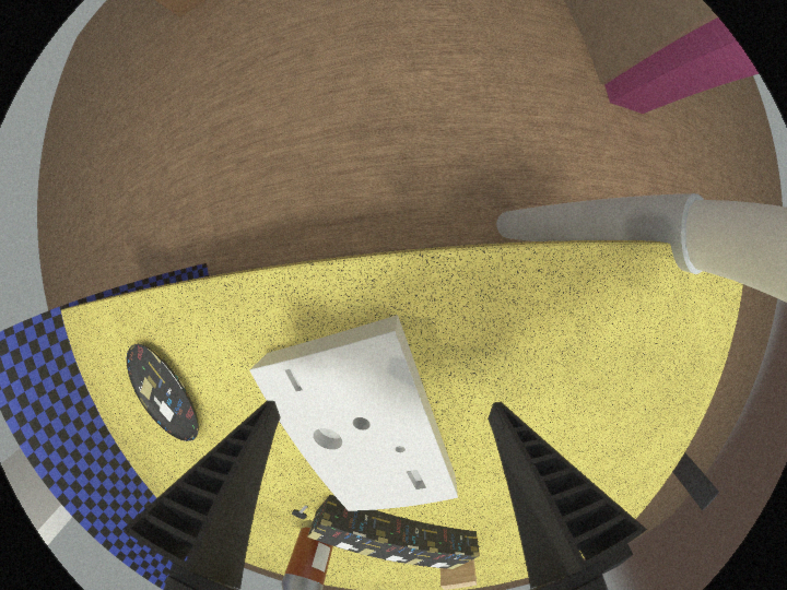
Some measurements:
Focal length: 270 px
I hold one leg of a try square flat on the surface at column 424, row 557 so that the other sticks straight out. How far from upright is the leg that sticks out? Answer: ~0 degrees
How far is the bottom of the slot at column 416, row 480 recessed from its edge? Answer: ~0.5 inches
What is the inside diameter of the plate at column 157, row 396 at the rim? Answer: ~6.1 inches
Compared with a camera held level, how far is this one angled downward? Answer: ~75 degrees
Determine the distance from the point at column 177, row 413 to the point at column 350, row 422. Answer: ~11.3 inches
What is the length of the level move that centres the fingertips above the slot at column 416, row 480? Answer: ~5.5 inches
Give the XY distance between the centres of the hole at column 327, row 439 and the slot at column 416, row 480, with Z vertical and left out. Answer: ~3.7 inches
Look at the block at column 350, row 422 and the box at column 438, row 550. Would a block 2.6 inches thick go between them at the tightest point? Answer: no
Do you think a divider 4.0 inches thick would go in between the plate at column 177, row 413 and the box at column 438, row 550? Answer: yes
